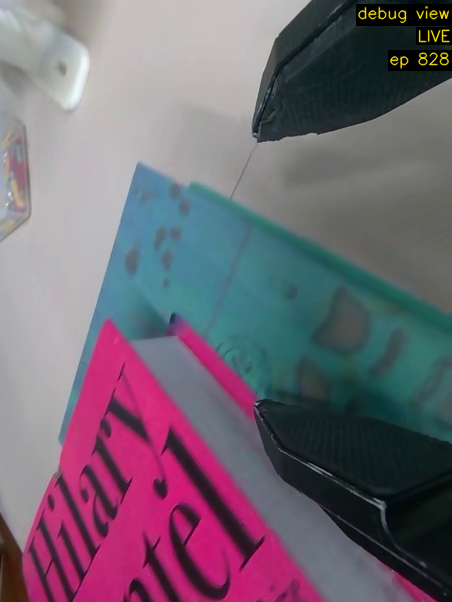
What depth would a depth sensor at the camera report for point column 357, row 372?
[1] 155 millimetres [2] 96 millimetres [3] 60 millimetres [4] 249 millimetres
[2] 96 millimetres
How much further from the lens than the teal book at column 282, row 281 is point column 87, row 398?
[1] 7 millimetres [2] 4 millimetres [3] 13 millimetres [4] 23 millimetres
[4] 23 millimetres
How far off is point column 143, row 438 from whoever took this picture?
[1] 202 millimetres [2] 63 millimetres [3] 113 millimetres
[3] 113 millimetres
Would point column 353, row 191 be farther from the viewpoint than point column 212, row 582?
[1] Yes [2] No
[1] Yes
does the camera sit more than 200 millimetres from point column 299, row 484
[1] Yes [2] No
[2] No
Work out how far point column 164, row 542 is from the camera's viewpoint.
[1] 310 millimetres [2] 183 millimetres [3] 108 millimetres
[3] 108 millimetres
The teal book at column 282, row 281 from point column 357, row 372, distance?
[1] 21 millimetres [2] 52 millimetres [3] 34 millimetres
[3] 34 millimetres
